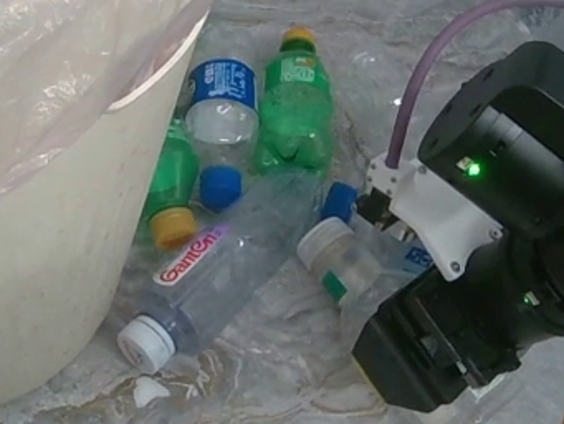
The white cap at (328, 240) is how far from the camera? Answer in m. Answer in a sentence.
=> It's about 0.461 m away.
Compare the depth of point (430, 108) and point (511, 154); which is closer to the camera? Tell me briefly.
=> Point (511, 154).
what is distance between the white cap at (328, 240) and point (511, 154)
Answer in m. Tell me briefly.
=> Approximately 0.207 m.
Could you check which is nearer to the camera, point (50, 113) or point (293, 178)? Tell me briefly.
=> point (50, 113)
is point (305, 300) nearer to camera compared to point (81, 50)
=> no
Estimate the camera's range to point (42, 287). Answer in m. Tell me briefly.
=> About 0.267 m from the camera.
